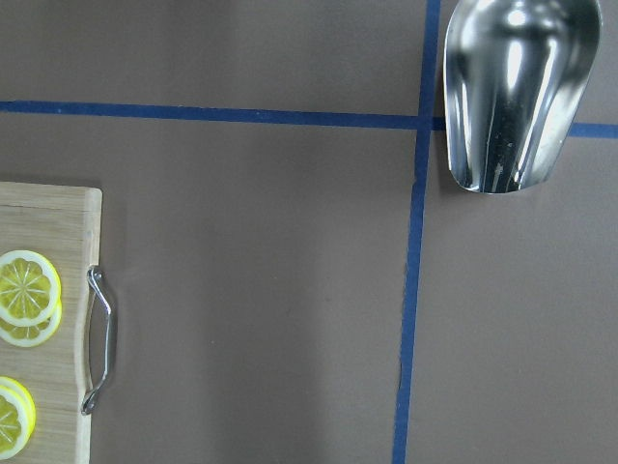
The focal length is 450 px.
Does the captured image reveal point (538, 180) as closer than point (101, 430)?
Yes

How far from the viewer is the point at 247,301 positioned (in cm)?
35.1

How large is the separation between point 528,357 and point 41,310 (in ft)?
1.218

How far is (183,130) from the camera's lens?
0.350 metres

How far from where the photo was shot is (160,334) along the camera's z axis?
14.10 inches

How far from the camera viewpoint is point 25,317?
0.342m

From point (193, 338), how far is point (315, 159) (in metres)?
0.172

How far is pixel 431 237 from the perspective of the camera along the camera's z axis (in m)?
0.337

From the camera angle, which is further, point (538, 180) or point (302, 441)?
point (302, 441)

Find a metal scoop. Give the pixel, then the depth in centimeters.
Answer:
[516, 87], 30.1 centimeters

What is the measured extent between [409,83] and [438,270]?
0.141 m

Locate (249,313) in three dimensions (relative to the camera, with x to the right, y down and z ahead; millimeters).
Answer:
(-48, 65, 352)

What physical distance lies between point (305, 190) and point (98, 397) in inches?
9.36

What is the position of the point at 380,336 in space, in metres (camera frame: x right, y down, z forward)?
(0.054, 0.082, 0.343)

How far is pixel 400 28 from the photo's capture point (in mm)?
332

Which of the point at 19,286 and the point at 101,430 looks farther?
the point at 101,430

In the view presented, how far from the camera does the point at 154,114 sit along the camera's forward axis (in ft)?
1.153

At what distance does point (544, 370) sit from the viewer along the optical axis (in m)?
0.333
